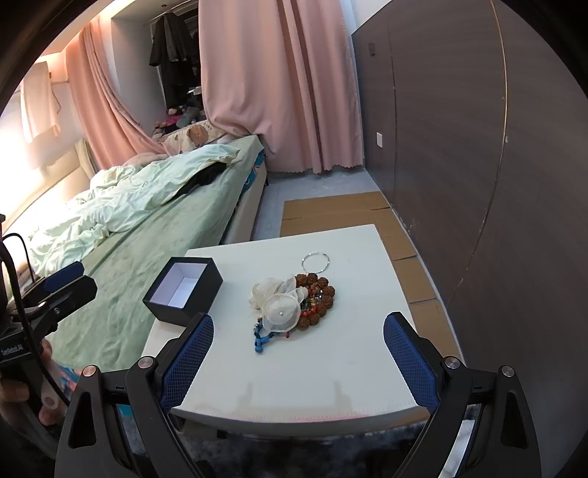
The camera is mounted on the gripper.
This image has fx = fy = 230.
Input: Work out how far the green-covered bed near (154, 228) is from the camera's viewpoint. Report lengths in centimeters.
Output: 64.9
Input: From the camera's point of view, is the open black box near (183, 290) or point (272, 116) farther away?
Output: point (272, 116)
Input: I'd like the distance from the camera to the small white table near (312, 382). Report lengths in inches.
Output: 9.7
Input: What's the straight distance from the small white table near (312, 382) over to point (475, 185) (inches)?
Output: 25.1
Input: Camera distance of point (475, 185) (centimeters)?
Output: 47.1
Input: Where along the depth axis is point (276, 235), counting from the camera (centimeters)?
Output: 125.6
